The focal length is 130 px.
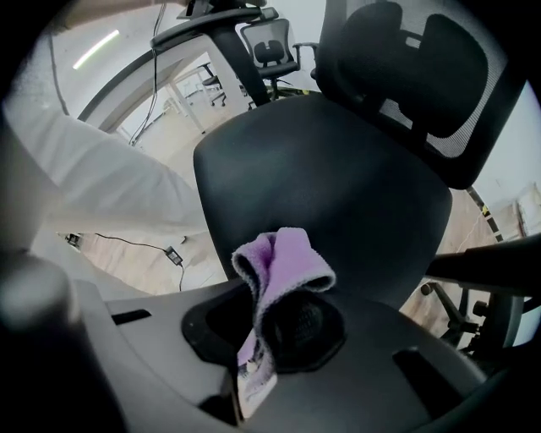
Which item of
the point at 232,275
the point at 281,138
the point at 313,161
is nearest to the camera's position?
the point at 232,275

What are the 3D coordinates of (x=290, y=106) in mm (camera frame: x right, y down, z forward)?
(49, -279, 271)

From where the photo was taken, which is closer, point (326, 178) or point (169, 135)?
point (326, 178)

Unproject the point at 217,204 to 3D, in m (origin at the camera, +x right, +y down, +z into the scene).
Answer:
(-0.093, -0.018, 0.211)

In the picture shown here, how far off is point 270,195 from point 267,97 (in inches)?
13.16

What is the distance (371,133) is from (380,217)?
0.215 meters

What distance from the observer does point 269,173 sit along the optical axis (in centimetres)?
20.6

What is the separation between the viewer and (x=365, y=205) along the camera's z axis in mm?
162

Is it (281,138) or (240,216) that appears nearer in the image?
(240,216)

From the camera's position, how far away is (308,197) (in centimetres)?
18.1

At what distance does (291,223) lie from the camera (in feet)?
0.563

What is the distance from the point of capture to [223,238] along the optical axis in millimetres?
188

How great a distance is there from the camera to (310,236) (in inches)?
6.39

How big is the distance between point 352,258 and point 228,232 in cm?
18.0

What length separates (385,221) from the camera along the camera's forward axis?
0.150 m

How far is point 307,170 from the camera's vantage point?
0.648ft

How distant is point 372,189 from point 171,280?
39.35 inches

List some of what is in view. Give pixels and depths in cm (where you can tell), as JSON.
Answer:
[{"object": "cloth", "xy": [283, 262]}, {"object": "seat", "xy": [338, 178], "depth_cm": 18.3}]
